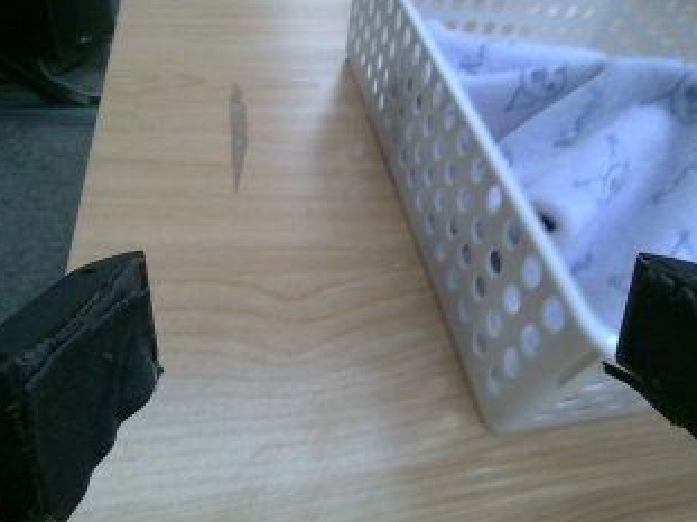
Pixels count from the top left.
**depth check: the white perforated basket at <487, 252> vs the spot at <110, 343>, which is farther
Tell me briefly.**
The white perforated basket at <487, 252> sits farther back.

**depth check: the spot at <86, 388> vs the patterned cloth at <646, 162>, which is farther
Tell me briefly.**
The patterned cloth at <646, 162> sits farther back.

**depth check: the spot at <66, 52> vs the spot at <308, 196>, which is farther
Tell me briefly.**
The spot at <66, 52> sits farther back.

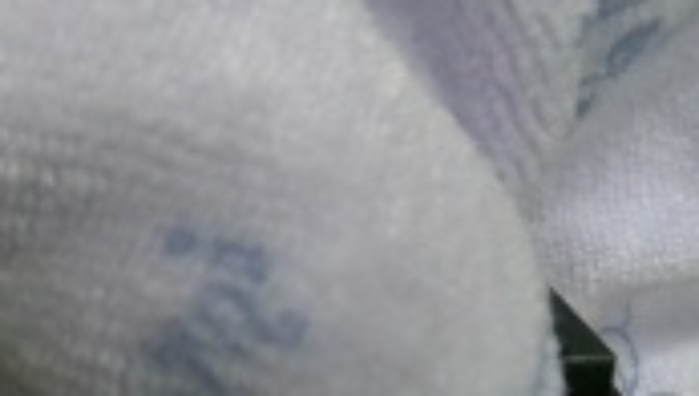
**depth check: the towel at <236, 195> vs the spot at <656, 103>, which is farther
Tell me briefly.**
The spot at <656, 103> sits farther back.

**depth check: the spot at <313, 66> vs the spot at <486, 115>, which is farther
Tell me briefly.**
The spot at <486, 115> sits farther back.

